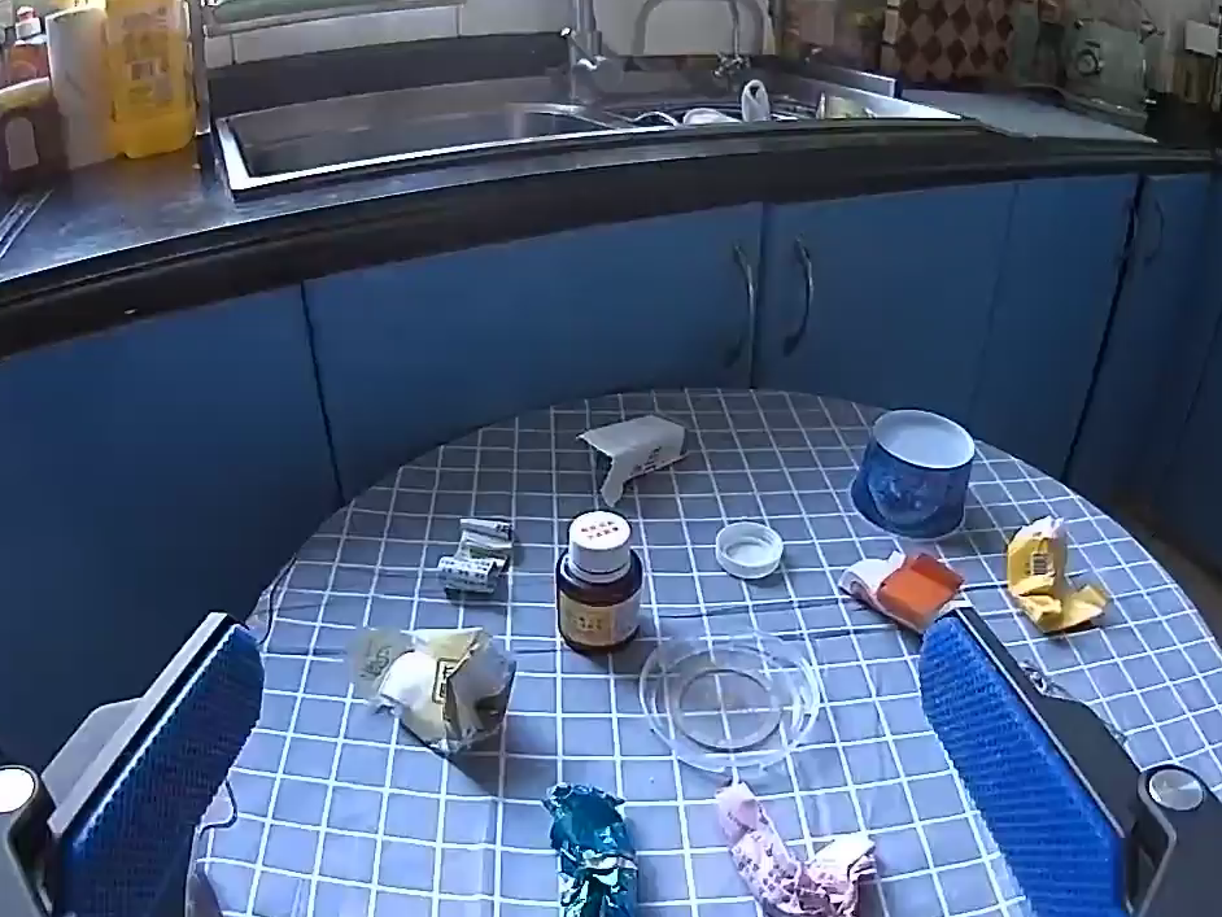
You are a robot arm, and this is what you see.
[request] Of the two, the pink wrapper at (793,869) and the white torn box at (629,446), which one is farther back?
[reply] Of the two, the pink wrapper at (793,869) and the white torn box at (629,446), the farther is the white torn box.
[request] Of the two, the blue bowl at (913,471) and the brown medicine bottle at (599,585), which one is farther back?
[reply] Of the two, the blue bowl at (913,471) and the brown medicine bottle at (599,585), the farther is the blue bowl.
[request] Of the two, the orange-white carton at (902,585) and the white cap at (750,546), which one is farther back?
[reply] Of the two, the orange-white carton at (902,585) and the white cap at (750,546), the farther is the white cap.
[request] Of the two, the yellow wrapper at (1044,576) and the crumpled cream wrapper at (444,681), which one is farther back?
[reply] Of the two, the yellow wrapper at (1044,576) and the crumpled cream wrapper at (444,681), the farther is the yellow wrapper.
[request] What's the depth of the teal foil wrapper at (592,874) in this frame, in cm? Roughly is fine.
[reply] The camera is separated from the teal foil wrapper at (592,874) by 27 centimeters.
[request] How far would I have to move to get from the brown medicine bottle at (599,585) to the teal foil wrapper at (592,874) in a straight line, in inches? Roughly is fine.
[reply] Taking depth into account, the brown medicine bottle at (599,585) and the teal foil wrapper at (592,874) are 6 inches apart.
